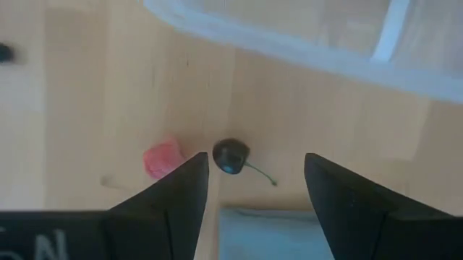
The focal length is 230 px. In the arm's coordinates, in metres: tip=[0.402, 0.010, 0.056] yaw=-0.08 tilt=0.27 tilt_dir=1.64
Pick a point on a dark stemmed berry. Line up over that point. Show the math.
Dark stemmed berry: pixel (231, 157)
Where the gripper would land: (250, 149)
Error right in the image ≈ -0.013 m
Error up in the image ≈ -0.004 m
Image right, in the arm's axes = (cos(yaw), sin(yaw)) = (cos(-0.08), sin(-0.08)) = (0.997, -0.080)
Image up, in the arm's axes = (-sin(yaw), cos(yaw)) = (0.080, 0.997)
Move = error right * image right + error up * image up = -0.013 * (0.997, -0.080) + (-0.004) * (0.080, 0.997) = (-0.013, -0.003) m
New position = tip + move = (0.402, 0.010) + (-0.013, -0.003) = (0.389, 0.007) m
Distance to move = sqrt((-0.013)^2 + (-0.003)^2) = 0.013 m
Lined up already (within 0.02 m)? 0.013 < 0.02, so yes
